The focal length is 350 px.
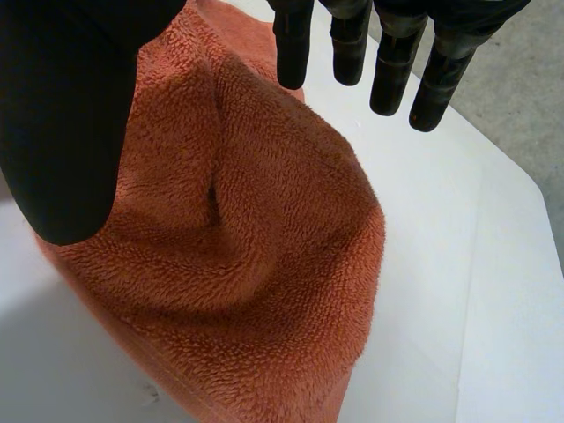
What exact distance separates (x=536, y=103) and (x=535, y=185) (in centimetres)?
13.4

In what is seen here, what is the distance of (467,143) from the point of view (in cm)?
53.2

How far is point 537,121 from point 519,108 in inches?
1.33

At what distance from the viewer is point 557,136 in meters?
0.558

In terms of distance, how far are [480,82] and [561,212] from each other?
0.268m

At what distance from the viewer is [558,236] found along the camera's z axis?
600mm

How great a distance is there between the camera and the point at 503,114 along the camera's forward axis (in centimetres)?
58.1

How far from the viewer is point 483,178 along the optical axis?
1.570ft

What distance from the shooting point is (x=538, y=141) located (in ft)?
1.881

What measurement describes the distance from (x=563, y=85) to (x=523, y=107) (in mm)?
55

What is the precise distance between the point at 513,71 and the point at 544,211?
22.6 cm

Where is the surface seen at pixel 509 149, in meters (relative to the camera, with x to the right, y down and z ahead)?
(0.402, -0.103, 0.598)

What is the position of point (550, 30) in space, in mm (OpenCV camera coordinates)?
(400, -263, 508)

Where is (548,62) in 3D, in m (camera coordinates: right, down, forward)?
(0.410, -0.223, 0.523)

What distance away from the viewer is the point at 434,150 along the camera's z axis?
17.74 inches

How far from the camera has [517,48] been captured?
53.5 cm

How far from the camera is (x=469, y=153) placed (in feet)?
1.662

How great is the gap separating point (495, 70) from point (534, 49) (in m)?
0.054
